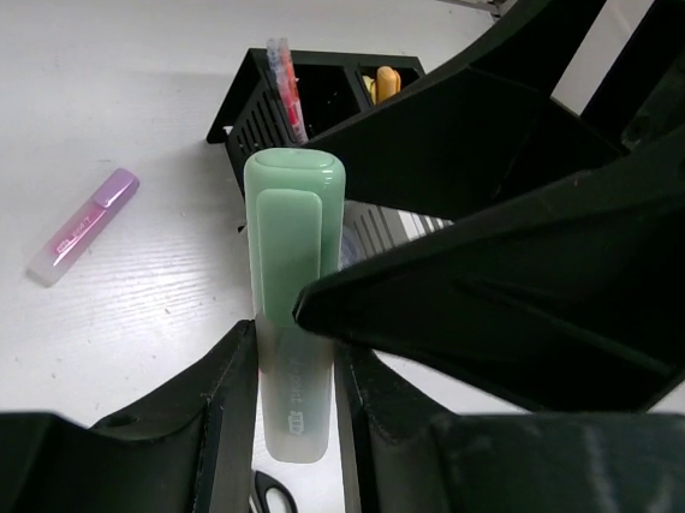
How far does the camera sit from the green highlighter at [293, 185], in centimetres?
10.3 centimetres
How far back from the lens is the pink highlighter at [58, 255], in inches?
14.5 inches
